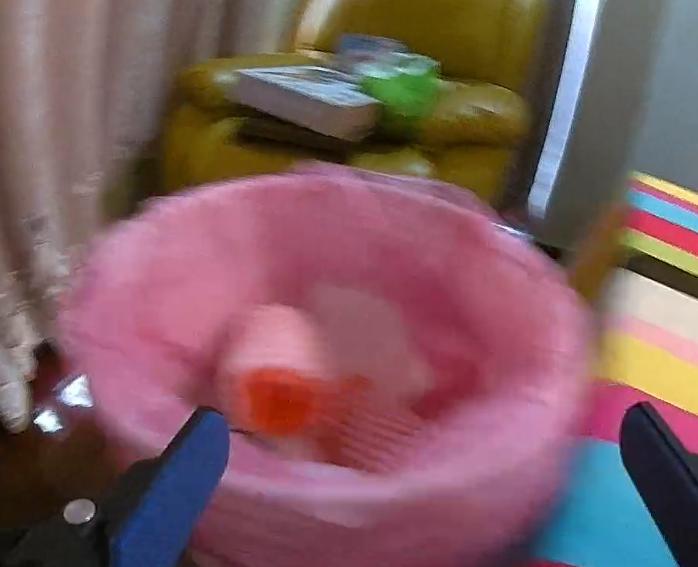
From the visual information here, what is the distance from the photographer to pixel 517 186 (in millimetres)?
1787

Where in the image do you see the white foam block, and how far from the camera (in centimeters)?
(373, 322), 33.6 centimeters

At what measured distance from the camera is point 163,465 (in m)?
0.086

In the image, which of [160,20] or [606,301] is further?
[160,20]

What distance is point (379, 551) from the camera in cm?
13.9

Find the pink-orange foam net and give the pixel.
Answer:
[281, 379]

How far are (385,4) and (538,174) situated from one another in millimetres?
876

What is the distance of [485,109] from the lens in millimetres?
950

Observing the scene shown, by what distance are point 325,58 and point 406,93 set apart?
1.575 ft

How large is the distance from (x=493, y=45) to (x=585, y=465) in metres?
1.472

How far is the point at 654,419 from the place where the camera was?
0.087m

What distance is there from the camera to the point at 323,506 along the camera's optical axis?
0.125m

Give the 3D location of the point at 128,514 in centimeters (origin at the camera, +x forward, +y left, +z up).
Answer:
(7.0, 4.0, -4.0)

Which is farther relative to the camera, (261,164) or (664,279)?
(261,164)

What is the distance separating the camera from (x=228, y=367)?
304 mm

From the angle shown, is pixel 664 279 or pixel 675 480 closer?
pixel 675 480

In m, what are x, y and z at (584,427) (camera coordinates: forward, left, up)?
(0.193, -0.107, -0.068)

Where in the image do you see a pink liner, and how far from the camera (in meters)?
(504, 264), 0.249 meters

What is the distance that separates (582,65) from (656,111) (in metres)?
0.317

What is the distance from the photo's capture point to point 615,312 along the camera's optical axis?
27.1cm
